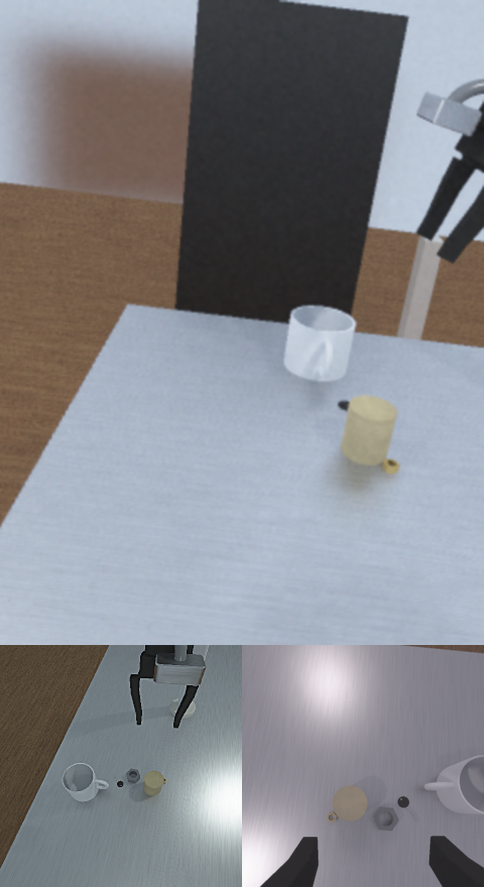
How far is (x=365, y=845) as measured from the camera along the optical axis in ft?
1.136

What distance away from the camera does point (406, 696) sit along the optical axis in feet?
1.349

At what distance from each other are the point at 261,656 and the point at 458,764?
445 mm

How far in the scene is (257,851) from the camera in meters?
0.332

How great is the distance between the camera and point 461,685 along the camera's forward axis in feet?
1.394

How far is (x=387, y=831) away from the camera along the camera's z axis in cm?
35.4

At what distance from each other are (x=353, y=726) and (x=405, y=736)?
0.105m

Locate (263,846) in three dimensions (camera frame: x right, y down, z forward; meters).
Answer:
(-0.174, 0.141, 0.334)

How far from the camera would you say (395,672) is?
1.382 ft

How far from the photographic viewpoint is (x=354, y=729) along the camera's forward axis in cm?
38.9

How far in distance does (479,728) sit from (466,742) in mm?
44

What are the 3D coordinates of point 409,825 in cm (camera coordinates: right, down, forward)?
(8.4, 10.7, 35.9)

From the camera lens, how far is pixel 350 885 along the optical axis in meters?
0.332

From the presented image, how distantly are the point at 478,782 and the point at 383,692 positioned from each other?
256 mm

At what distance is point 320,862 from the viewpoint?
335 mm

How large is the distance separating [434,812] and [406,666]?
0.309 m

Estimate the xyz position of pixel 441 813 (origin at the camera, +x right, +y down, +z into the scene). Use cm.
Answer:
(14.4, 8.8, 36.7)
